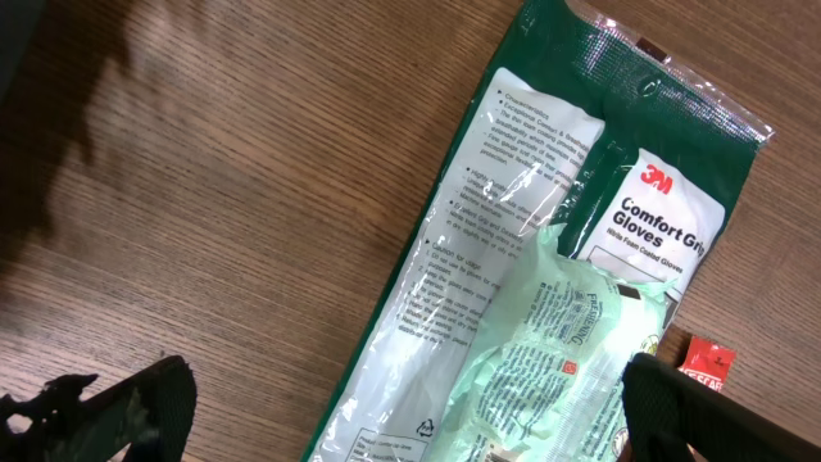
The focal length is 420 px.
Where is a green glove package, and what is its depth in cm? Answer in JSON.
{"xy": [606, 146], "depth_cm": 18.0}
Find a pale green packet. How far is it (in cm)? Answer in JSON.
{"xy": [568, 321], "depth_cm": 15.1}
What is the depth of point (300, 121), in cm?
17.1
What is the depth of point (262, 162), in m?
0.17
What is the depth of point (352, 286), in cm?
18.0
